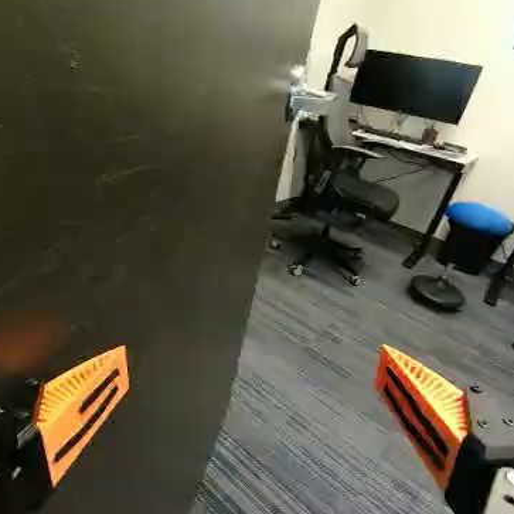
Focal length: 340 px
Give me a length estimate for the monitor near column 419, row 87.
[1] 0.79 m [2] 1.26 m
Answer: [1]
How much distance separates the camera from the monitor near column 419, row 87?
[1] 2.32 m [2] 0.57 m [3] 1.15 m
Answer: [1]
